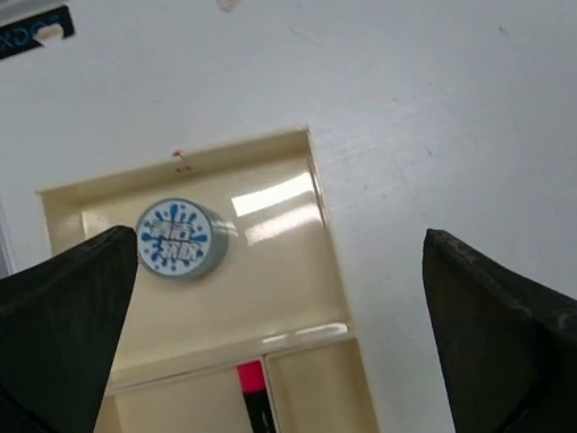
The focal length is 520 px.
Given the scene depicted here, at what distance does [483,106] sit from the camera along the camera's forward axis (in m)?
0.477

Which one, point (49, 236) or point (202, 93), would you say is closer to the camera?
point (49, 236)

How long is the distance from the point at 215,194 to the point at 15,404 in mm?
392

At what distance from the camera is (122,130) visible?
0.489 meters

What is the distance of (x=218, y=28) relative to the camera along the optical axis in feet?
1.608

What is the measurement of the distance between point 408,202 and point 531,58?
0.598ft

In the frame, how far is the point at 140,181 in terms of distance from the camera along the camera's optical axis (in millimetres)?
453

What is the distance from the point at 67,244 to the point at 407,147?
12.29 inches

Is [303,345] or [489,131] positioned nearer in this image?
[303,345]

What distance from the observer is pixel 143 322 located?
18.67 inches

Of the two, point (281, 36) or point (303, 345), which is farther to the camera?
point (281, 36)

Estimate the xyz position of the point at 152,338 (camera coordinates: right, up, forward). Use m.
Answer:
(-0.122, -0.109, 0.473)

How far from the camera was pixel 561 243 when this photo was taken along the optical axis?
468mm

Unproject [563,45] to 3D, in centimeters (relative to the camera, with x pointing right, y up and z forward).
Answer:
(26.2, 16.3, 47.8)

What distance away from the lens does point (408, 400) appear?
466mm

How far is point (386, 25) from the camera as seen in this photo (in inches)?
19.07

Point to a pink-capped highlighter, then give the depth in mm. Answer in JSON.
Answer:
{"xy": [259, 415], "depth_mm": 452}

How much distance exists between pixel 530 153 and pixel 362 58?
18.0 cm

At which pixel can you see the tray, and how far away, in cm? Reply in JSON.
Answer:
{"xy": [329, 256], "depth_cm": 47.1}
